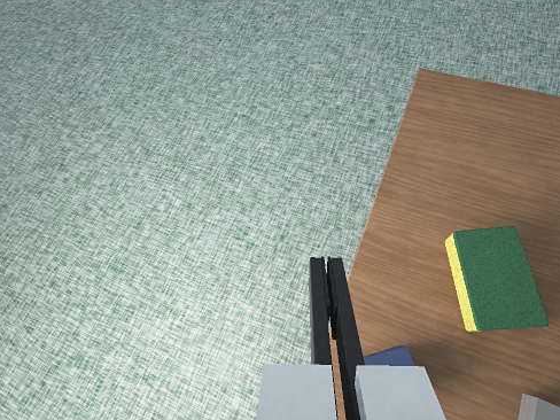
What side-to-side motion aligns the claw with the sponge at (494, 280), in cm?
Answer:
Right by 19.4 centimeters
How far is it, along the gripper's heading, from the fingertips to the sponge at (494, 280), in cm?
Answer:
18.7 centimeters
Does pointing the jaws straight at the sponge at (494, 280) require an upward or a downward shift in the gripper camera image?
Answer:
Down
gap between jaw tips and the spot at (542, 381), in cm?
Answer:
36.0 centimeters
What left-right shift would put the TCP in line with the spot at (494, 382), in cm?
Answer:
Right by 19.2 centimeters
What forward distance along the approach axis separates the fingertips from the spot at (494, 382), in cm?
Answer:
14.5 centimeters
